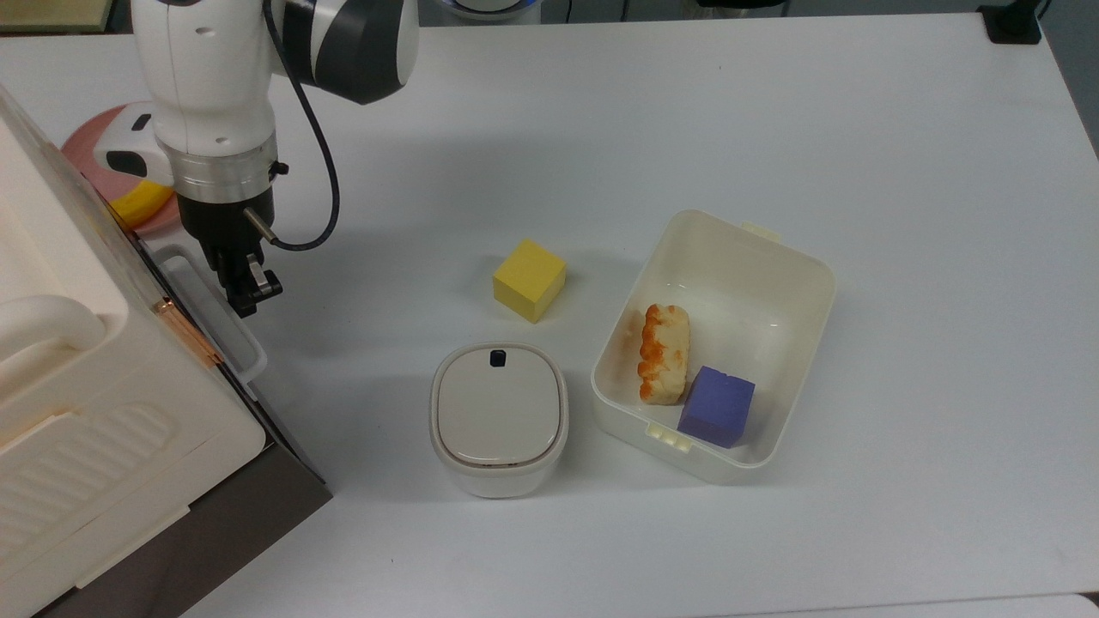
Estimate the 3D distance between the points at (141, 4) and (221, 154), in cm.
11.2
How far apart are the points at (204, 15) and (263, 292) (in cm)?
25.2
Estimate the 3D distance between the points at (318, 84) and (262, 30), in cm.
8.8
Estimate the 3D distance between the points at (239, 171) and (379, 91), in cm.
12.2
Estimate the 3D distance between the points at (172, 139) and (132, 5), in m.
0.094
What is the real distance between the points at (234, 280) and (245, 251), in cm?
5.8
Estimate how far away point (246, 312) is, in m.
0.742
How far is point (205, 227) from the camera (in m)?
0.619
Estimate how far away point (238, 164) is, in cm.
57.0
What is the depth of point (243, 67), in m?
0.517
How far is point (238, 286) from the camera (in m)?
0.713
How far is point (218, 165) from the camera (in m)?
0.564
